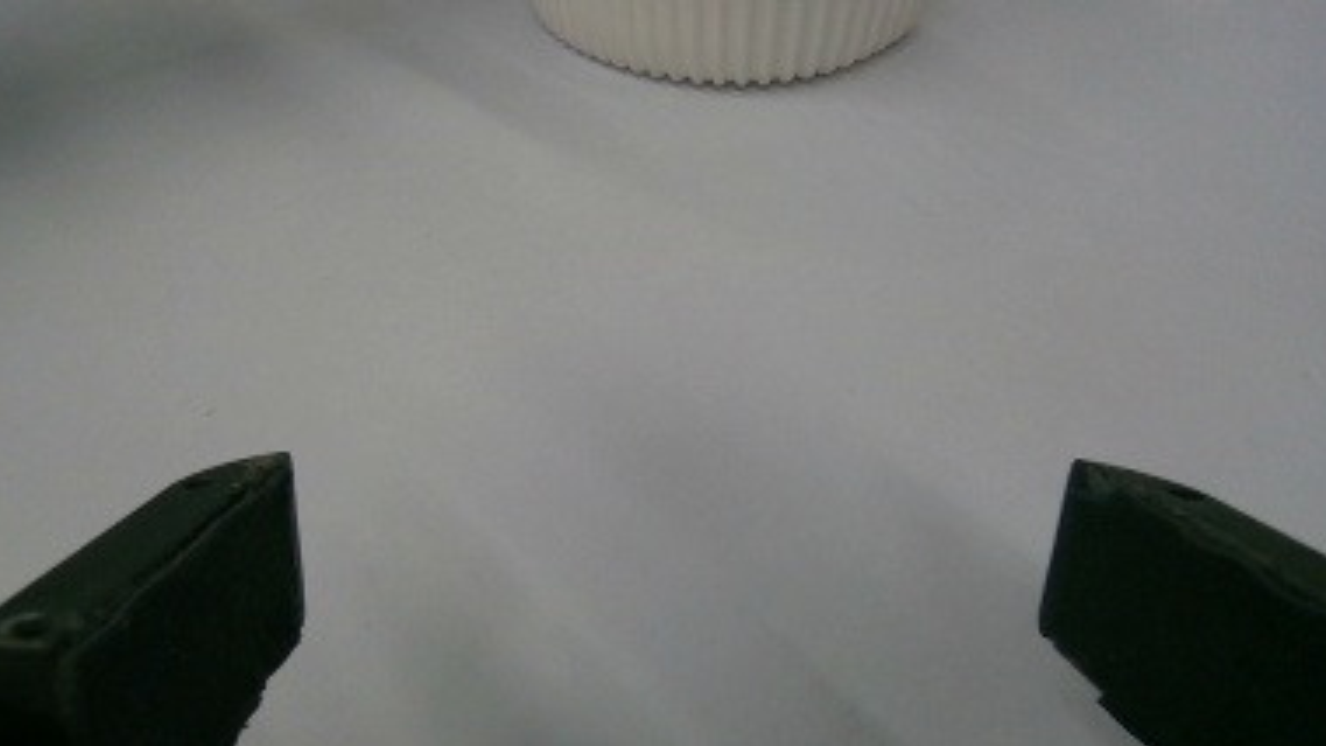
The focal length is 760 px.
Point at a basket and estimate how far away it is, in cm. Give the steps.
Location: (729, 36)
Opposite edges: (568, 43), (893, 43)
Apparent size = 893 − 568 = 325 px
Real size ≈ 10.7 cm
Distance = focal length × real size ÷ apparent size = 760 × 10.7 ÷ 325 = 25.0 cm
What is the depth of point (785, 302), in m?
0.180
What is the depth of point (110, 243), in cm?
22.5
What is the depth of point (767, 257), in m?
0.191
